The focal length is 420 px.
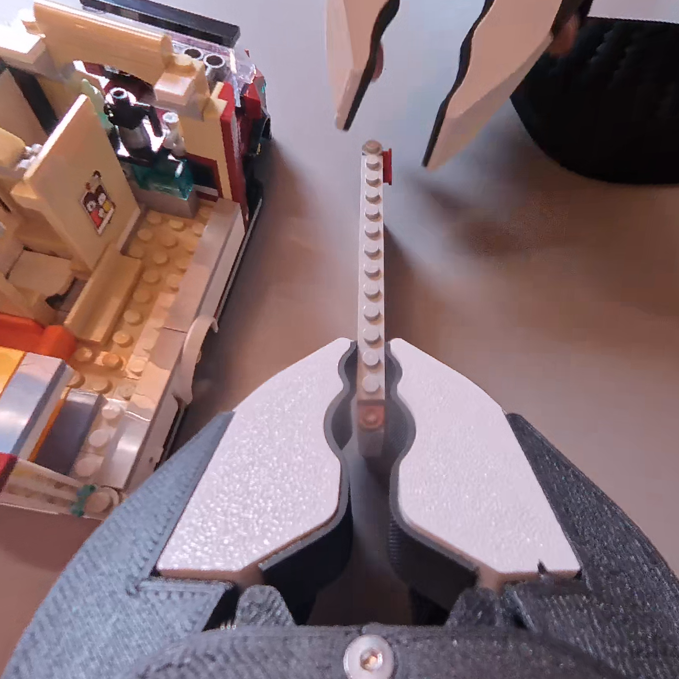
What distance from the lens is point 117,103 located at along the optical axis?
0.446 feet

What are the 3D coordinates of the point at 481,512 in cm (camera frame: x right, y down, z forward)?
(2.5, 3.0, 6.8)

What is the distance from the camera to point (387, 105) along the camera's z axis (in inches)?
9.50

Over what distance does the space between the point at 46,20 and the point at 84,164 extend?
35 millimetres

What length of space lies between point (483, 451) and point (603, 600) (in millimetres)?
32

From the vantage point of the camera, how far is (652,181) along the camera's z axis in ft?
0.766

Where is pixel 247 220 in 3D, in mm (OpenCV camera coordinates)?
(-35, -46, 177)

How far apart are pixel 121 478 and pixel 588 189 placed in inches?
10.06

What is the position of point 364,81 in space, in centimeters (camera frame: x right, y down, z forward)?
(1.0, -9.0, 15.7)

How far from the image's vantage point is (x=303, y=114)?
23.0cm

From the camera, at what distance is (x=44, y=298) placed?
0.133 metres

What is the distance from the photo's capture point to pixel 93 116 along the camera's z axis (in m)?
0.127

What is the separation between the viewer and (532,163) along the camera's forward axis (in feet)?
0.767

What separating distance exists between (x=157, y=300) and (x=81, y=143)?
47 mm

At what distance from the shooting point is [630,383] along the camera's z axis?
17.3cm

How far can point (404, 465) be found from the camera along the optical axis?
0.261 ft
